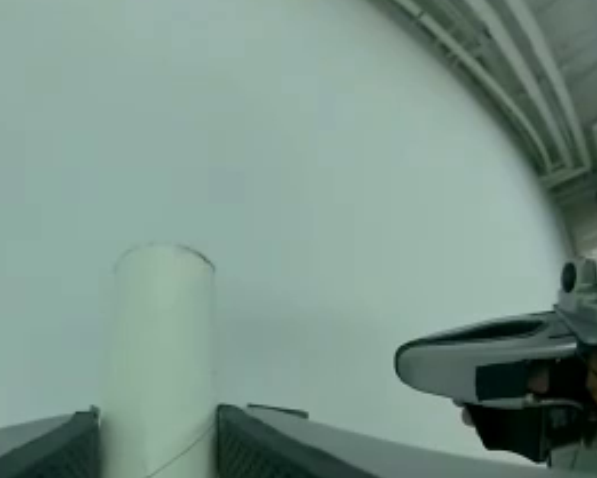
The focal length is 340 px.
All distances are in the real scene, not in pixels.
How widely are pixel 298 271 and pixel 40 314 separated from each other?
32.9cm

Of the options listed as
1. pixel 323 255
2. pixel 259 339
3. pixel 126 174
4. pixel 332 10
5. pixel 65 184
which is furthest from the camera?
pixel 332 10

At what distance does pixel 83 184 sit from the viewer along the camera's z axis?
11.49 inches

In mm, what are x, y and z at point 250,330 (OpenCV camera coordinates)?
(-51, 104, 392)

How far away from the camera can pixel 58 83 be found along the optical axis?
0.30m

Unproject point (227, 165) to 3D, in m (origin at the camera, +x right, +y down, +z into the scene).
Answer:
(-0.088, -0.097, 0.446)

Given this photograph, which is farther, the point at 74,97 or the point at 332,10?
the point at 332,10

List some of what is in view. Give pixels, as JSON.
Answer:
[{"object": "tube", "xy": [158, 389]}]

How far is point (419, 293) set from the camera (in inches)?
29.17

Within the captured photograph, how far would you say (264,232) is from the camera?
455 millimetres

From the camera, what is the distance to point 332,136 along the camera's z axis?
26.90 inches

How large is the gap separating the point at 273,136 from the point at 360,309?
0.30 meters

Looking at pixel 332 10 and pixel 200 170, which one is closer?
pixel 200 170

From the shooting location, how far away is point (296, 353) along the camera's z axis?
0.43 meters

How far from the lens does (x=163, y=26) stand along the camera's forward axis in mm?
459

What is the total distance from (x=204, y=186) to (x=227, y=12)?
0.42 m

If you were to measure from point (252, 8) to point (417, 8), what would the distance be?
3.830ft

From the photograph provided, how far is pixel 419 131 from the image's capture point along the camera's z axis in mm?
1096
